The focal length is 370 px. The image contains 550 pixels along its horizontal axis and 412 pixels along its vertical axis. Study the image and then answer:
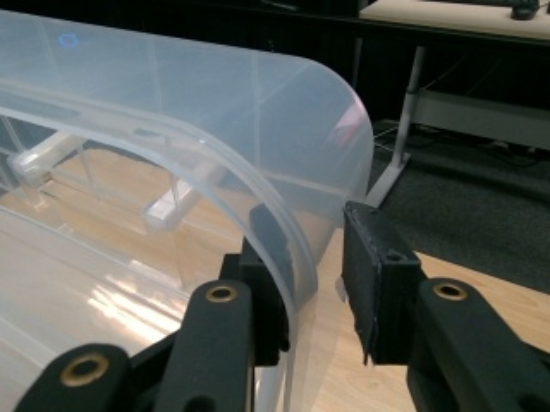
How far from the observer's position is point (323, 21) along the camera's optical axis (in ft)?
3.302

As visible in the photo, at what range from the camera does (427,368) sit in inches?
2.71

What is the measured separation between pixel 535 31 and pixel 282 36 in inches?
39.25

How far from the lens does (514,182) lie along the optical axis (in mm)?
1661

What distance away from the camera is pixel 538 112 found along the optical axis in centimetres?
135.9

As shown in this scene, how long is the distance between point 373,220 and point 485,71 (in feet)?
6.145

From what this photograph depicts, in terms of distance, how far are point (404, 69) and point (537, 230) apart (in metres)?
0.962

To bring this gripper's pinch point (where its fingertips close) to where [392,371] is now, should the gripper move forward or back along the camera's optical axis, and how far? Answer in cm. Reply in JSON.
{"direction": "forward", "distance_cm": 22.0}

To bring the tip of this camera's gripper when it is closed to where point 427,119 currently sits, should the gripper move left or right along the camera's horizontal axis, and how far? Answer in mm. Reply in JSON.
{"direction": "right", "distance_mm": 629}

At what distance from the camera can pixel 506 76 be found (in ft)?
5.319

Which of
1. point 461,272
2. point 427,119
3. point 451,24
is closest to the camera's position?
point 461,272

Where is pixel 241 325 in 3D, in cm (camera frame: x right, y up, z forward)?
(-0.5, -2.0, 6.2)

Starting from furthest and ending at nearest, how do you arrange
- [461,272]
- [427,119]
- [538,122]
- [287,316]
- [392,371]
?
[427,119] → [538,122] → [461,272] → [392,371] → [287,316]

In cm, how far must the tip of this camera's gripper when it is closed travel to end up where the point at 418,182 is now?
169.1

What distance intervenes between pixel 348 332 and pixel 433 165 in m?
1.605

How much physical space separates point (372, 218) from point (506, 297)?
0.387m

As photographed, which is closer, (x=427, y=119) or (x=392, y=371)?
(x=392, y=371)

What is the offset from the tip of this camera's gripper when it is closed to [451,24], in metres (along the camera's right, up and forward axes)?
(0.437, 0.467, 0.822)

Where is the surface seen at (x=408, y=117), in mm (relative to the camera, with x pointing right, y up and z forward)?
(561, 372, 1558)

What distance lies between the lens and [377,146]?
1910 mm

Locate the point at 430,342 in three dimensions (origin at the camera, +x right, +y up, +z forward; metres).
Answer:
(0.027, -0.024, 0.064)

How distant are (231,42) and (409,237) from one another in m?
1.018

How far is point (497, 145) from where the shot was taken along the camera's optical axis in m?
1.884

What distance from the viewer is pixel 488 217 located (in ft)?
4.890

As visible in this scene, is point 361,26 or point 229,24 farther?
point 229,24

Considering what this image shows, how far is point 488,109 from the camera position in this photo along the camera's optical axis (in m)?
1.419

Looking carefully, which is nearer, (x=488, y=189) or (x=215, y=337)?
(x=215, y=337)
